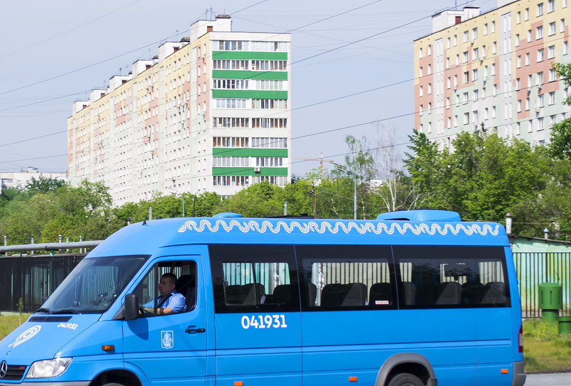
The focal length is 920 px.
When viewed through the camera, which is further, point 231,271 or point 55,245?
point 55,245

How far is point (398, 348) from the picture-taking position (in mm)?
11929

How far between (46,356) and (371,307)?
4275mm

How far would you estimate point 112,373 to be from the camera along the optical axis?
33.3 feet

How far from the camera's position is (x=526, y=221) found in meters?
75.2

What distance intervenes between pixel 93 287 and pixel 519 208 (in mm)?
67486

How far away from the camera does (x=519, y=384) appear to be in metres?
12.6

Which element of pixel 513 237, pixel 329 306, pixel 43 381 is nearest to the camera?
pixel 43 381

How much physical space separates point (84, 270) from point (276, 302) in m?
2.38

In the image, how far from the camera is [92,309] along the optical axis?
10.3 m

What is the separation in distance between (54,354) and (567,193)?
67751 mm

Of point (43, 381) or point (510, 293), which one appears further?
point (510, 293)

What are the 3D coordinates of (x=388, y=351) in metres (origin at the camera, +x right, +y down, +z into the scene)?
(1.32, 2.05, 11.86)

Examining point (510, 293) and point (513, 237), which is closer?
point (510, 293)

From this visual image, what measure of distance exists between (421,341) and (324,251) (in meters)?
1.80

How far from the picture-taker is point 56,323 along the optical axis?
10.2 meters

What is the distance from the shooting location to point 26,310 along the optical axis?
33555mm

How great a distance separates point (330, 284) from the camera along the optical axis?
11716mm

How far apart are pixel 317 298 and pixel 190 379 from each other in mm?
2005

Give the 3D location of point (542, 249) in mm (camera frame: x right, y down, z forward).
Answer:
(9831, 2170, 35612)

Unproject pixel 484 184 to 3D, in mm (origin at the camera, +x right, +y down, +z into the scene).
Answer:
(16178, -653, 75720)

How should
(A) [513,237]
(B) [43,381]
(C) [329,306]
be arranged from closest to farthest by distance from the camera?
(B) [43,381] → (C) [329,306] → (A) [513,237]

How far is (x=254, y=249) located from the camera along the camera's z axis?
11328mm
